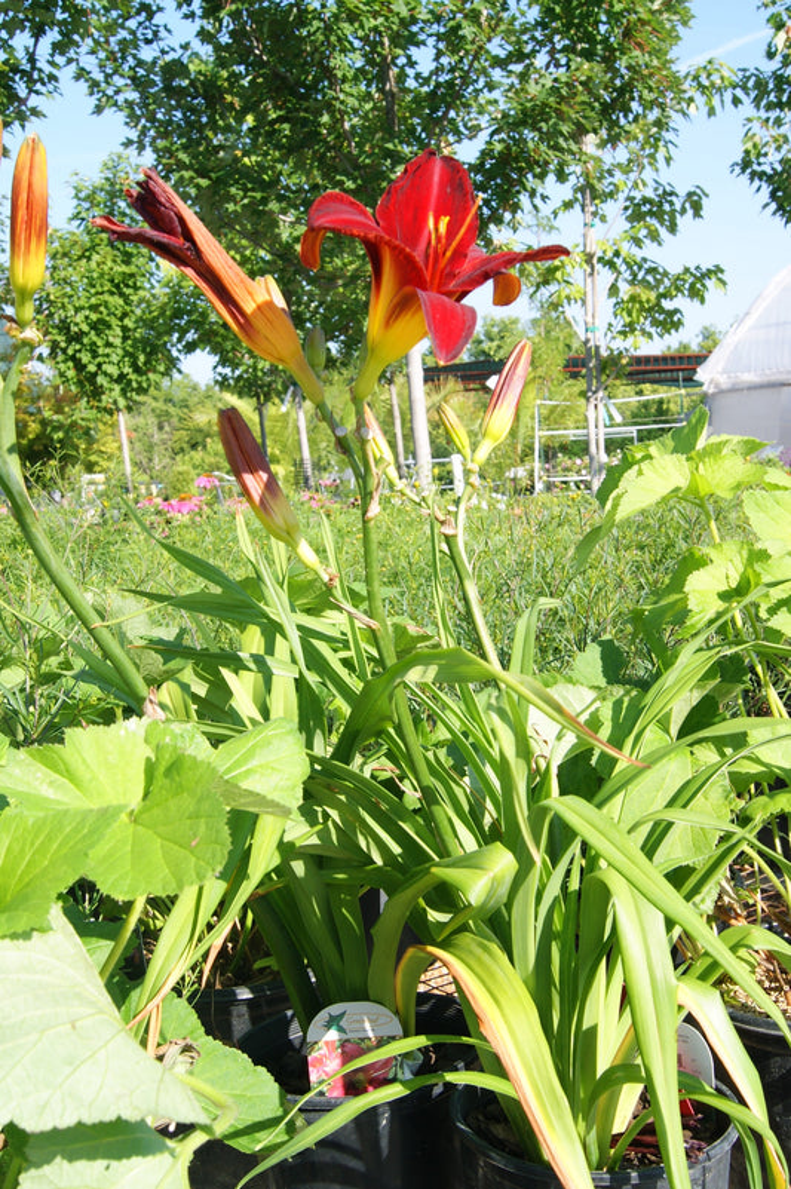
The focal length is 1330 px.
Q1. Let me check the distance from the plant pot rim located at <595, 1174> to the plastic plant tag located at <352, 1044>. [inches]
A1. about 8.4 inches

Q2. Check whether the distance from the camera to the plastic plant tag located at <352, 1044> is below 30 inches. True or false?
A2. false

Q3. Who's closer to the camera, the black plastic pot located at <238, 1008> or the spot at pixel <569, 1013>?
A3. the spot at pixel <569, 1013>

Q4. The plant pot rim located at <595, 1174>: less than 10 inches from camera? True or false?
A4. false

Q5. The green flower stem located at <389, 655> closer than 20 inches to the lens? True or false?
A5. false

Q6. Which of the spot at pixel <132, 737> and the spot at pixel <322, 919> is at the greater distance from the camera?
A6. the spot at pixel <322, 919>

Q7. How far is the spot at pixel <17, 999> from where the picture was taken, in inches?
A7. about 29.3 inches

